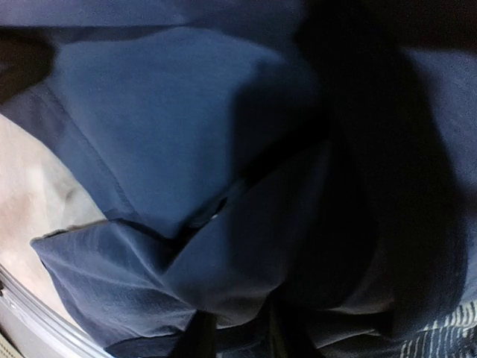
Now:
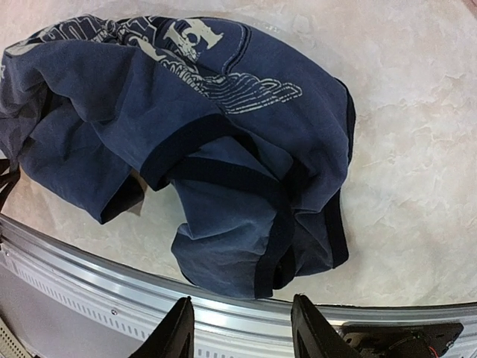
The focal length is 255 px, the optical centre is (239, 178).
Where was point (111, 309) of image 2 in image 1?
out of view
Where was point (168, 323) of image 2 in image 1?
on the gripper
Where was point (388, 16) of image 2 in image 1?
out of view
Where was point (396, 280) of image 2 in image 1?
out of view
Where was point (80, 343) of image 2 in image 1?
out of view
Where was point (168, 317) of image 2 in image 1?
on the gripper
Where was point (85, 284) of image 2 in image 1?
out of view
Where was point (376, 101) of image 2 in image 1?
out of view
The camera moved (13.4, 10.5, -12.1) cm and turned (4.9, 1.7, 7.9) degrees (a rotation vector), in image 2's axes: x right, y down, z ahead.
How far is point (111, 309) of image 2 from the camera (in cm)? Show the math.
In image 1: out of view, so can't triangulate
Depth ~ 30.2 cm
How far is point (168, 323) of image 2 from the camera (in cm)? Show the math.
In image 1: it moves with the camera, so can't triangulate
Depth ~ 7.2 cm
